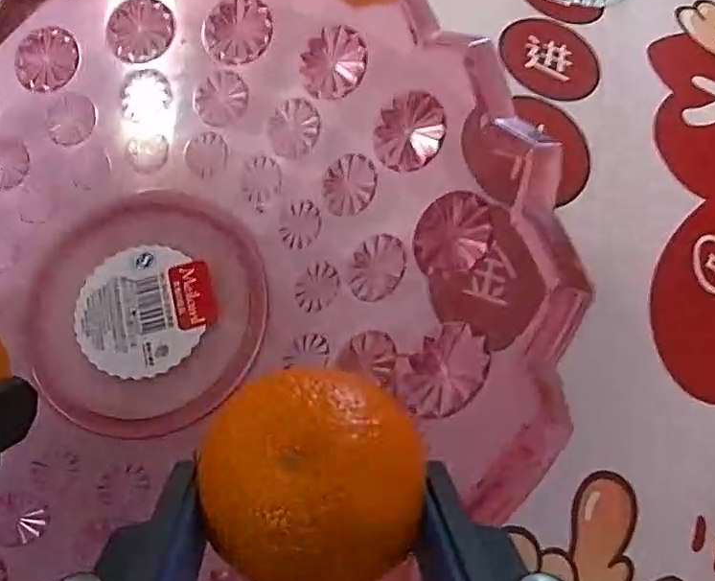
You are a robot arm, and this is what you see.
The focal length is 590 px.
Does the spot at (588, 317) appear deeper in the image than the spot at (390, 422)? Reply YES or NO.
YES
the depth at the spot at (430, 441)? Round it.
15 cm
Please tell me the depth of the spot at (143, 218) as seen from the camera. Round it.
23 cm
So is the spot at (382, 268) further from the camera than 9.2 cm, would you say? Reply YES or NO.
YES
